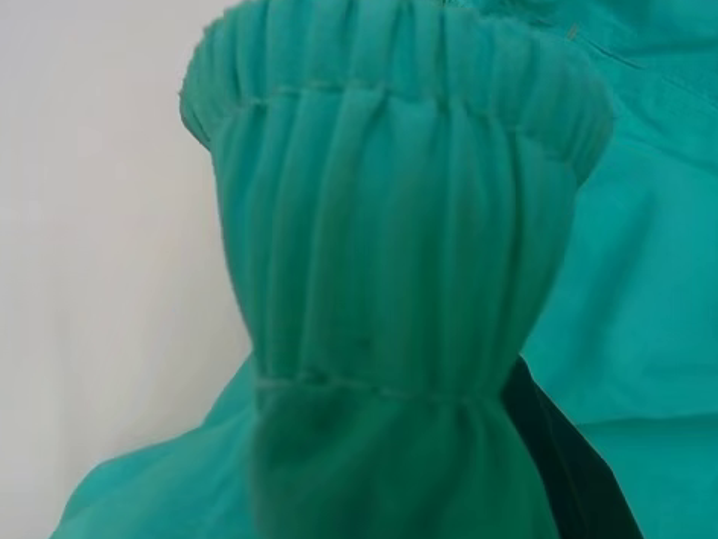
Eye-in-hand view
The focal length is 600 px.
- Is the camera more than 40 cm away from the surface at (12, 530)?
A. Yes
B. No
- B
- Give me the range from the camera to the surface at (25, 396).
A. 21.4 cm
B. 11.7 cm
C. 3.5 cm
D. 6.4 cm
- A
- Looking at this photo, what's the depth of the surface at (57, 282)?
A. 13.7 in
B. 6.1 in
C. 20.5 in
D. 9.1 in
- D
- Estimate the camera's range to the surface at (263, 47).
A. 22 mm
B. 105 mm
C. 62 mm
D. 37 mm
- C
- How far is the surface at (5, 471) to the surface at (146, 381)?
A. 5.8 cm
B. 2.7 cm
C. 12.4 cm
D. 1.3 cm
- A
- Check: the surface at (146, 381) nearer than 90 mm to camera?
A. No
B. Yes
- A
